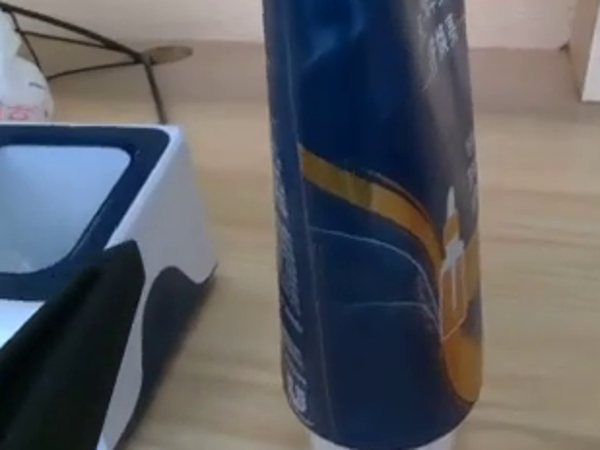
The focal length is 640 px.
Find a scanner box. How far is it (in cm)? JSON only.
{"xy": [35, 194], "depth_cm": 22.0}
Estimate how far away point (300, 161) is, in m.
0.113
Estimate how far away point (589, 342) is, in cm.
22.9
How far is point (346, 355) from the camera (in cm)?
14.1
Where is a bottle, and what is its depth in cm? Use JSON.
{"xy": [364, 2], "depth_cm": 9.5}
